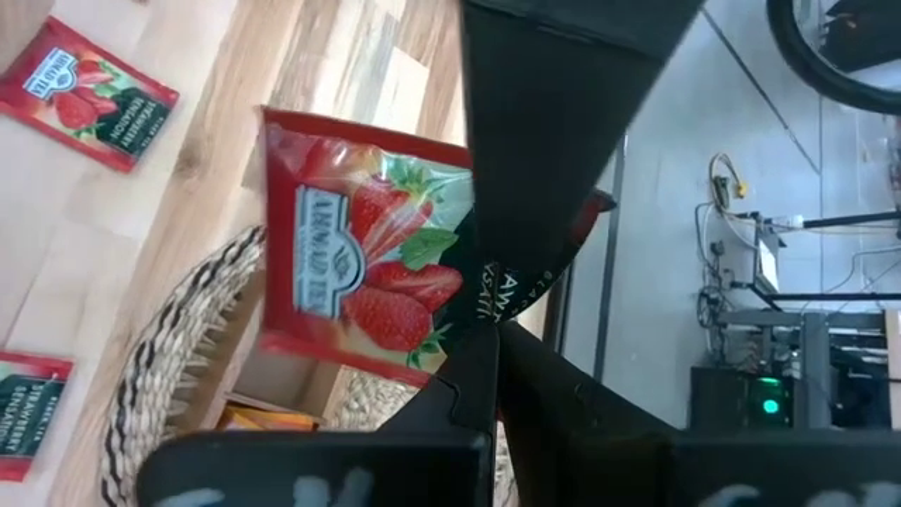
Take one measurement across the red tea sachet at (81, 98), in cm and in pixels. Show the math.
Actual span ≈ 6.4 cm
Edges: (57, 139), (109, 54)
Apparent span = √((109 - 57)² + (139 - 54)²) = 100 px
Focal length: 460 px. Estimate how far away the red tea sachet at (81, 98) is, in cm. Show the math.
Depth = focal length × actual span / apparent span = 460 × 6.4 / 100 = 29.4 cm
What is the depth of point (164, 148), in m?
0.305
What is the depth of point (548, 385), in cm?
7.2
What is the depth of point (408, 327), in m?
0.102
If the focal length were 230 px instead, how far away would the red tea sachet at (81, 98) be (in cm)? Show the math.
Depth = focal length × actual span / apparent span = 230 × 6.4 / 100 = 14.7 cm
